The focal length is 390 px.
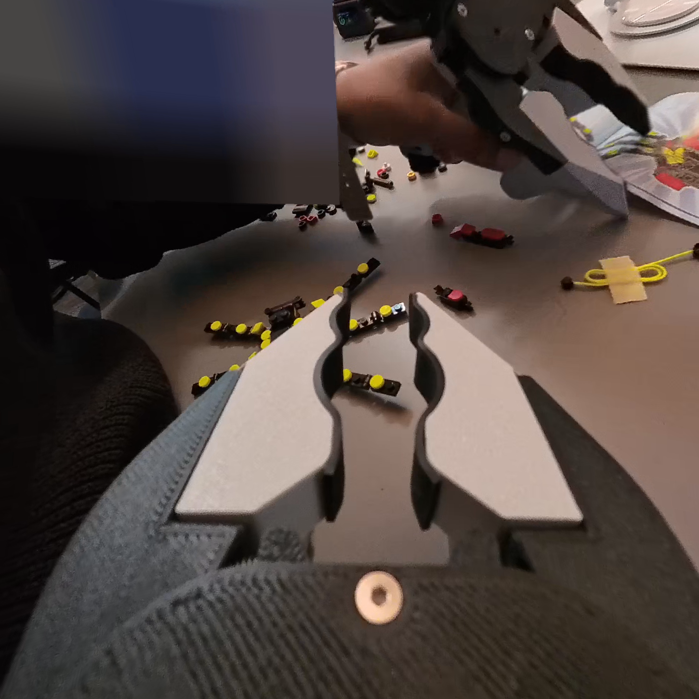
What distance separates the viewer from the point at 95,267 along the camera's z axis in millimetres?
373

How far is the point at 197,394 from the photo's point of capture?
0.285m

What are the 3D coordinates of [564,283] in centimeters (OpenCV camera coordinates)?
(12.4, -3.9, 21.2)

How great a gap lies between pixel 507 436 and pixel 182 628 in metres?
0.060

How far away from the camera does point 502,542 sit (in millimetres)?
64

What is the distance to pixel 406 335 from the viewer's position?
0.796 feet

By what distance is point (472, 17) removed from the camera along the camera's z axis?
175 millimetres

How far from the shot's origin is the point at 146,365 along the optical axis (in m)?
0.298

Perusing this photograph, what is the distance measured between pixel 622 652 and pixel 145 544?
0.216ft

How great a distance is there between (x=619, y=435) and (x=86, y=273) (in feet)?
1.615

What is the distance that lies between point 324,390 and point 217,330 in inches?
8.84

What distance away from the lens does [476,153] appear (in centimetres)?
22.8

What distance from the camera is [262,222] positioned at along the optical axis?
0.398 metres

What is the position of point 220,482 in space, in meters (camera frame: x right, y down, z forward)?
(-0.022, 0.023, 0.072)

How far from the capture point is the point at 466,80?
0.180 meters

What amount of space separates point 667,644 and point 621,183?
24.0cm

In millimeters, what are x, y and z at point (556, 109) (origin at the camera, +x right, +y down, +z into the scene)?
(112, -131, 195)

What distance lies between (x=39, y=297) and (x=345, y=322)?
25.1 centimetres
